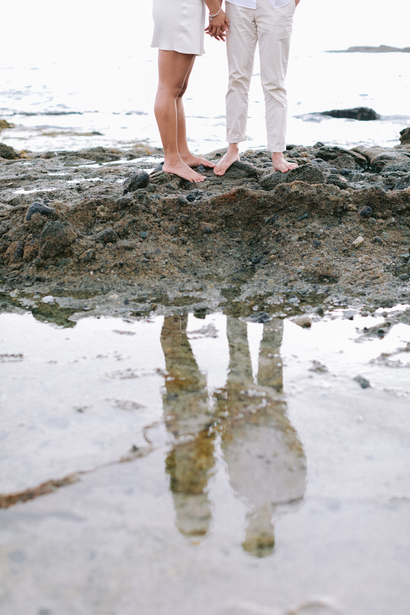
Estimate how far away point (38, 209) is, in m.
2.537
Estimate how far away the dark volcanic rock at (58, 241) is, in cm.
242.4
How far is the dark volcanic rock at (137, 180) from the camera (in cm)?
285.9
